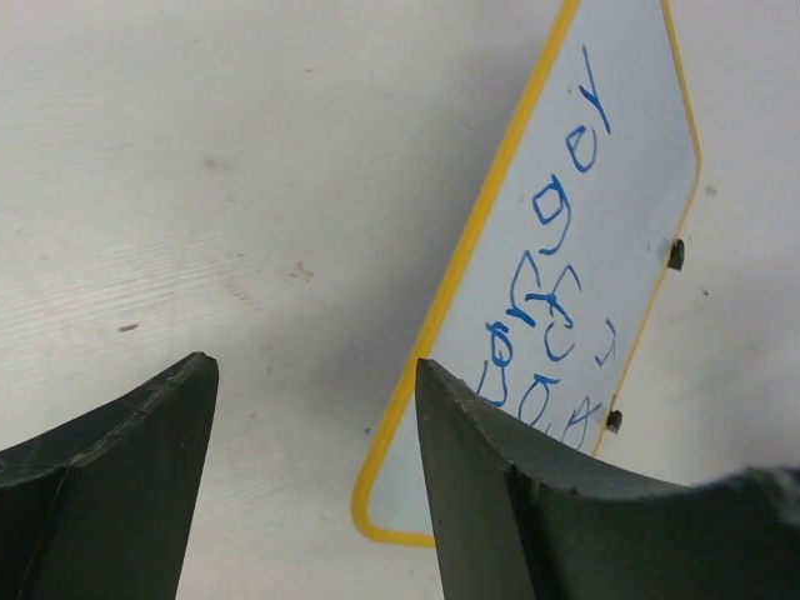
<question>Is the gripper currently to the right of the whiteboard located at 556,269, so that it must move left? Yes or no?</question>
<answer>no</answer>
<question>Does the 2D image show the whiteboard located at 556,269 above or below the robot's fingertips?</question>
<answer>above</answer>
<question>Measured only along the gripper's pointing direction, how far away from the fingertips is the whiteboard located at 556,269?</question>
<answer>13.0 cm</answer>
